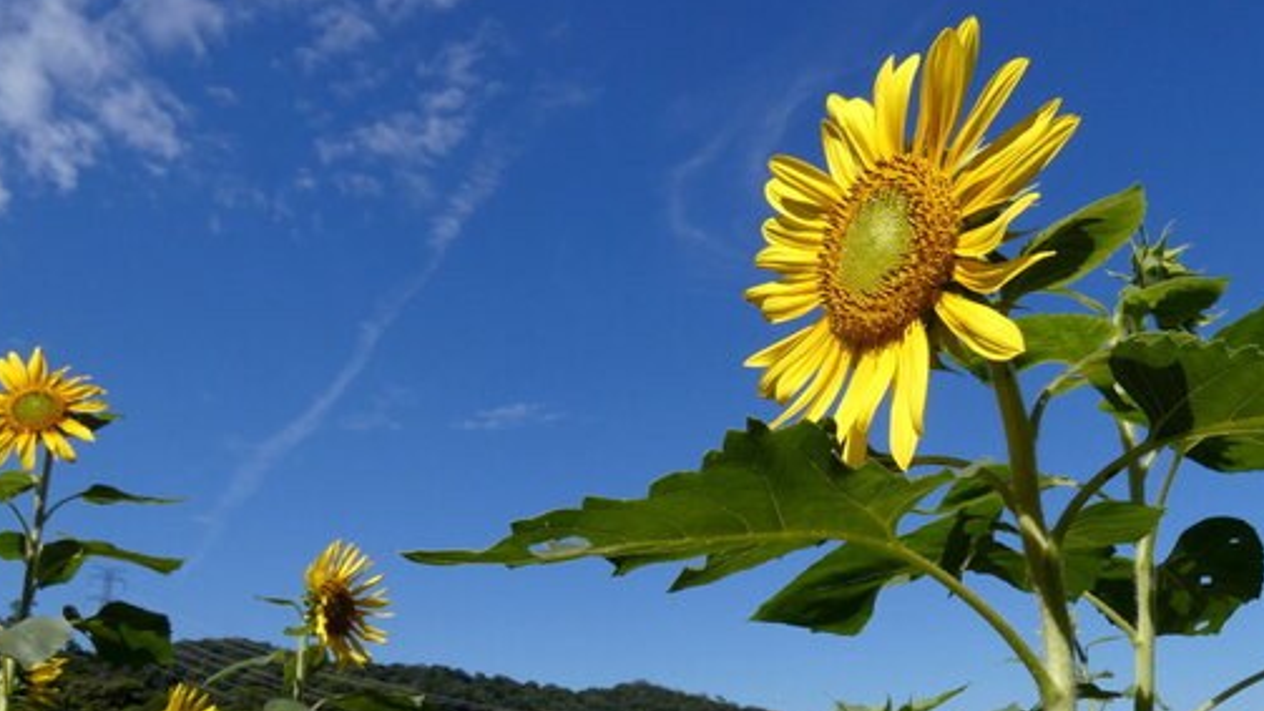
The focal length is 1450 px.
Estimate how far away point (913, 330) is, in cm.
61.1
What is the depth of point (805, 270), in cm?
68.6
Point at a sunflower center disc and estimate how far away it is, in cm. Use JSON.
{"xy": [888, 252], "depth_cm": 62.9}
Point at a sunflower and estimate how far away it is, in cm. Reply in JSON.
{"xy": [898, 239], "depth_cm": 62.7}
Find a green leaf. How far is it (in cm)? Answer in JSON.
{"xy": [722, 513], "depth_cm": 54.7}
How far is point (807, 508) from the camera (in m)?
0.550
